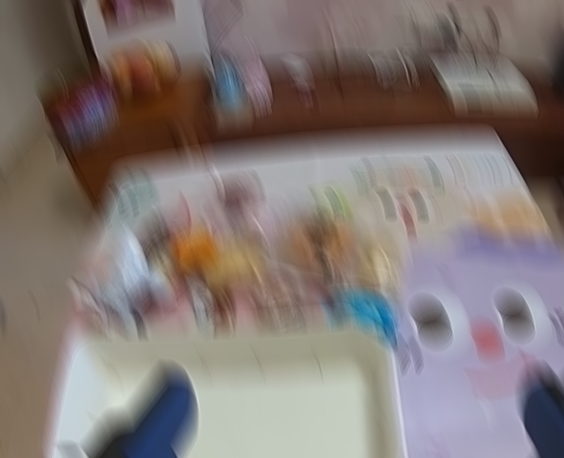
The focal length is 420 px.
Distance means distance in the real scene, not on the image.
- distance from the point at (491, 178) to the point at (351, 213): 0.23 m
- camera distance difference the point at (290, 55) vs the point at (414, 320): 1.13 m
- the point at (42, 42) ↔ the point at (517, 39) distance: 2.84 m
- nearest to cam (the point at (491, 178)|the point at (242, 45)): the point at (491, 178)
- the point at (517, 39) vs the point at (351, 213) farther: the point at (517, 39)
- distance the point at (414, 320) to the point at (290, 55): 1.38 m
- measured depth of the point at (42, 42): 2.35 m
